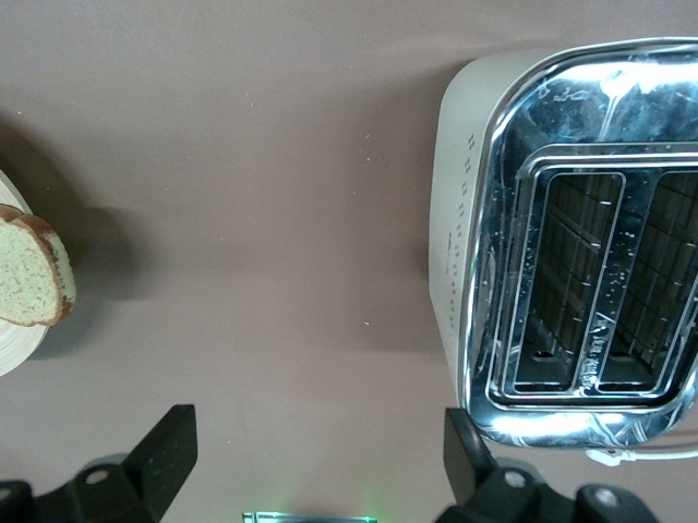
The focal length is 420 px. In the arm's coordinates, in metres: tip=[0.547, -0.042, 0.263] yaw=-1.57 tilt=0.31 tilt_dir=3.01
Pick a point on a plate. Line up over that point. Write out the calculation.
Plate: at (20, 340)
Where the gripper would land: (348, 213)
Gap right in the image ~ -0.346 m
Gap up in the image ~ -0.129 m
Image right, in the arm's axes = (cos(yaw), sin(yaw)) = (cos(-1.57), sin(-1.57)) = (0.001, -1.000)
Image up, in the arm's axes = (-sin(yaw), cos(yaw)) = (1.000, 0.001)
Move = gap right * image right + gap up * image up = -0.346 * (0.001, -1.000) + (-0.129) * (1.000, 0.001) = (-0.129, 0.346) m
New position = tip + move = (0.547, -0.042) + (-0.129, 0.346) = (0.418, 0.304) m
Length of the move = sqrt((-0.129)**2 + 0.346**2) = 0.369 m
Lined up already (within 0.02 m)? 0.369 >= 0.02, so no
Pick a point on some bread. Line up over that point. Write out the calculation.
Bread: at (37, 282)
Where the gripper would land: (348, 213)
Gap right in the image ~ -0.287 m
Gap up in the image ~ -0.050 m
Image right, in the arm's axes = (cos(yaw), sin(yaw)) = (cos(-1.57), sin(-1.57)) = (0.001, -1.000)
Image up, in the arm's axes = (-sin(yaw), cos(yaw)) = (1.000, 0.001)
Move = gap right * image right + gap up * image up = -0.287 * (0.001, -1.000) + (-0.050) * (1.000, 0.001) = (-0.050, 0.287) m
New position = tip + move = (0.547, -0.042) + (-0.050, 0.287) = (0.497, 0.245) m
Length of the move = sqrt((-0.050)**2 + 0.287**2) = 0.291 m
Lined up already (within 0.02 m)? 0.291 >= 0.02, so no
